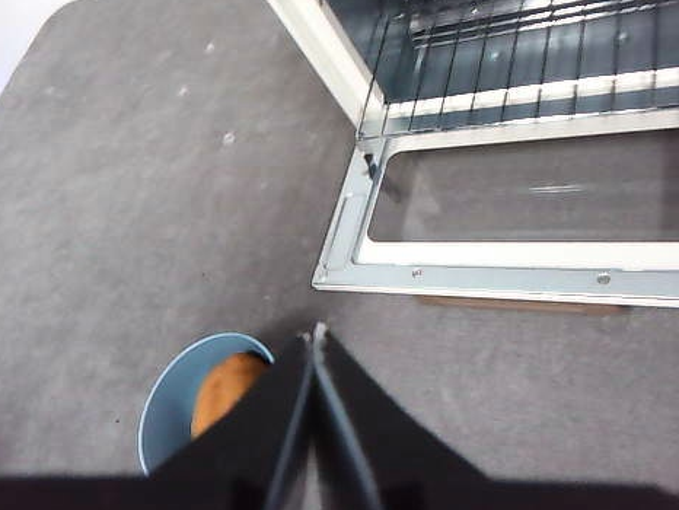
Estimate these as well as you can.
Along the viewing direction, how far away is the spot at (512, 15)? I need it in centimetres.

53.6 cm

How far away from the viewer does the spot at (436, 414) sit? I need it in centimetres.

45.0 cm

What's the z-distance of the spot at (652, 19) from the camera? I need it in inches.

18.5 in

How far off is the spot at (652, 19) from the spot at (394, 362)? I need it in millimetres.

307 mm

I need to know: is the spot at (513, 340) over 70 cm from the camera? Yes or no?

No

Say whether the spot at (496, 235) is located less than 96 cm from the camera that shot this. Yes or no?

Yes

